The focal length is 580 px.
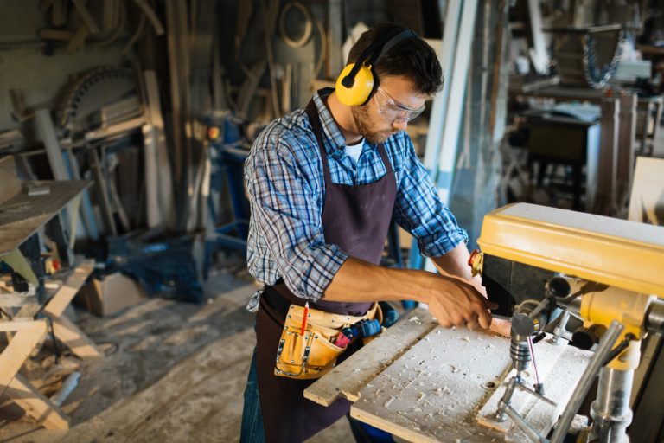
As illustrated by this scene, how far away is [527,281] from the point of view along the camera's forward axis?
1.22 metres

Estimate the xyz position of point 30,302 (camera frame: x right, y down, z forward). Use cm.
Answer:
(-140, 38, 268)

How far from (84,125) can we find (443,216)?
3.03 metres

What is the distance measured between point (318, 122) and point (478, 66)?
2.18 meters

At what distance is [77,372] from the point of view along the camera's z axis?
3.13 m

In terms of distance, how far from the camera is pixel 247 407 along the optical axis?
6.05ft

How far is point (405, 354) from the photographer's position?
58.9 inches

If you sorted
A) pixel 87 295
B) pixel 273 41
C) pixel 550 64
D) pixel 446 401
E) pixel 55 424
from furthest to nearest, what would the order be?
pixel 550 64, pixel 273 41, pixel 87 295, pixel 55 424, pixel 446 401

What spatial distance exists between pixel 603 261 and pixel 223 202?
14.0ft

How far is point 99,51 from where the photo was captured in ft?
13.4

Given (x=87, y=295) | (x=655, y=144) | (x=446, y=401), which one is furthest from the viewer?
(x=655, y=144)

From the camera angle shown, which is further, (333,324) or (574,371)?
(333,324)

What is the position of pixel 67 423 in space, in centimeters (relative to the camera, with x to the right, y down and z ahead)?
(-125, 96, 274)

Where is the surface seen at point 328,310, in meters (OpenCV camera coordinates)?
(-0.01, 0.26, 1.69)

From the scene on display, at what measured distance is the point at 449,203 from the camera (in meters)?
3.63

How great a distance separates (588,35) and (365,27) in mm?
1852

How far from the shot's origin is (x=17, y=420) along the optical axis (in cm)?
280

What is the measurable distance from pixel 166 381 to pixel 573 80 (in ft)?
14.0

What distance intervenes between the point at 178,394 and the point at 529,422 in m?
2.20

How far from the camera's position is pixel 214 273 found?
439 cm

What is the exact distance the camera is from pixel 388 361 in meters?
1.48

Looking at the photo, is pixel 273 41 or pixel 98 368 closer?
pixel 98 368

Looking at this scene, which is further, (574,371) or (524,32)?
(524,32)
